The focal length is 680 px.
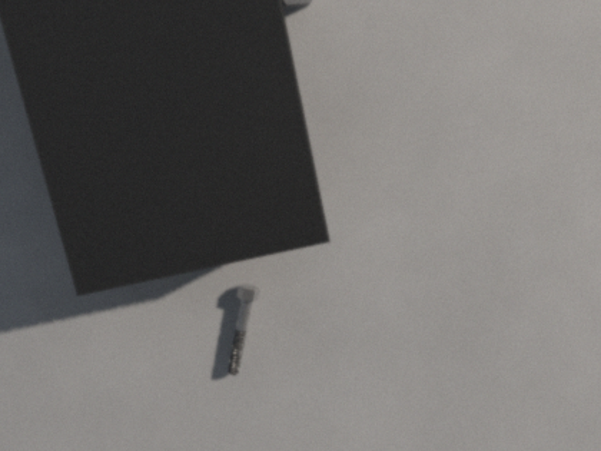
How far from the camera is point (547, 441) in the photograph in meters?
0.246

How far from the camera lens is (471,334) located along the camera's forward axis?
0.236 meters

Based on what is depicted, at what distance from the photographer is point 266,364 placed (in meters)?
0.233

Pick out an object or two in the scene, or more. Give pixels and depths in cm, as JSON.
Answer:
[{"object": "box", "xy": [156, 78], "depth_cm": 17.6}, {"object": "bolt", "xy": [242, 322], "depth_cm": 22.4}]

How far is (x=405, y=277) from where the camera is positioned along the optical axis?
23.1 centimetres

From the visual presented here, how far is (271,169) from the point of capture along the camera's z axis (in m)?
0.183

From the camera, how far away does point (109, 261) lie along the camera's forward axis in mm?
184

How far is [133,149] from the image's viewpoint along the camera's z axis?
179mm
